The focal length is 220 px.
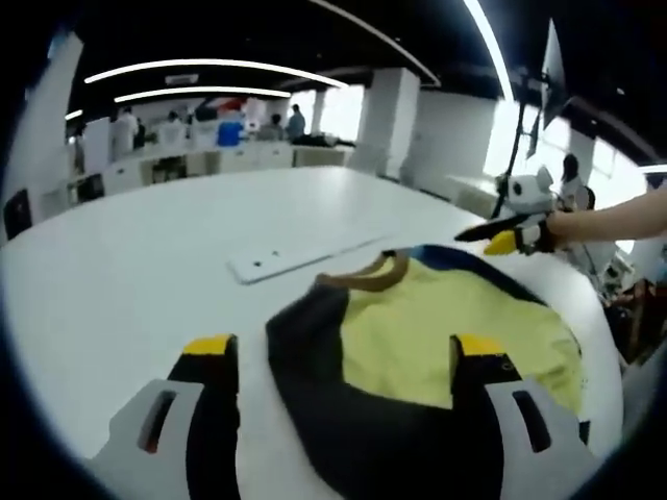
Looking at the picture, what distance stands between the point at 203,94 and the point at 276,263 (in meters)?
6.589

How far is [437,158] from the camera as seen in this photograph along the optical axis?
4011mm

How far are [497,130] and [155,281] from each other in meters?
4.837

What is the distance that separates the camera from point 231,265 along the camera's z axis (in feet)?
0.821

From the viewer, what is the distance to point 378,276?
0.246m

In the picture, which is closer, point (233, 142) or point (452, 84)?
point (233, 142)

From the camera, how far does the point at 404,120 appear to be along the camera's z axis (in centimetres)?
365.2

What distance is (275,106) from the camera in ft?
16.947

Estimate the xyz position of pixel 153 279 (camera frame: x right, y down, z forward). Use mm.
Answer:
(-226, 42, 191)

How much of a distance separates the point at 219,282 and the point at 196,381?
0.182 metres

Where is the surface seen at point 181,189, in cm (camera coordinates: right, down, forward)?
(-45.7, -15.8, 49.5)

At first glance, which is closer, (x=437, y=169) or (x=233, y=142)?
(x=233, y=142)

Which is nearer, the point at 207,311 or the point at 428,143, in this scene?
the point at 207,311

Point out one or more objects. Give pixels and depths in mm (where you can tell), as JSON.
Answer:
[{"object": "flat white template strip", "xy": [292, 259], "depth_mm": 283}, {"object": "yellow garment", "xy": [439, 333], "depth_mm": 191}, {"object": "white table", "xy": [125, 259]}]

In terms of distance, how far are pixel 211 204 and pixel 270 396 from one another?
16.58 inches

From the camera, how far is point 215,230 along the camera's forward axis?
320 mm

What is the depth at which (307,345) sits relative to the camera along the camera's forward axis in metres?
0.159

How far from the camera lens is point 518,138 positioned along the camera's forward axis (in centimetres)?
59.2
